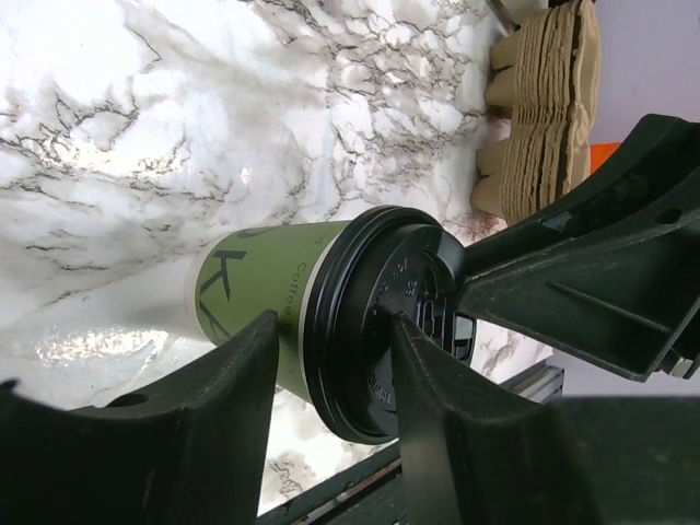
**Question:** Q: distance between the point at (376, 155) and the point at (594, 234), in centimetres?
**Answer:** 18.2 cm

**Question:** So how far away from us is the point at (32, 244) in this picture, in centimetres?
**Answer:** 16.1 cm

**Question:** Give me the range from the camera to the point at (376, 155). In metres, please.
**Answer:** 0.315 m

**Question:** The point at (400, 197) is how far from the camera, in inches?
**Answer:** 13.5 in

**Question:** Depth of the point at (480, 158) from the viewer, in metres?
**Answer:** 0.433 m

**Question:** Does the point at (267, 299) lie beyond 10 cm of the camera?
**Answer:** yes

